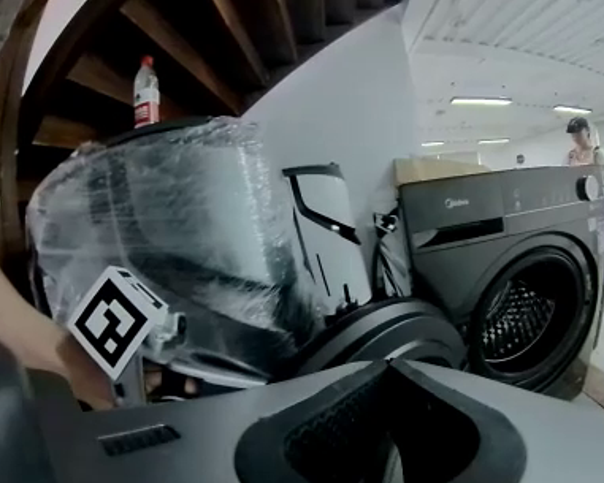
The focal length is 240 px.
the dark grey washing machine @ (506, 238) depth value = 1.1 ft
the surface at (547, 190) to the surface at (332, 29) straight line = 6.3 ft
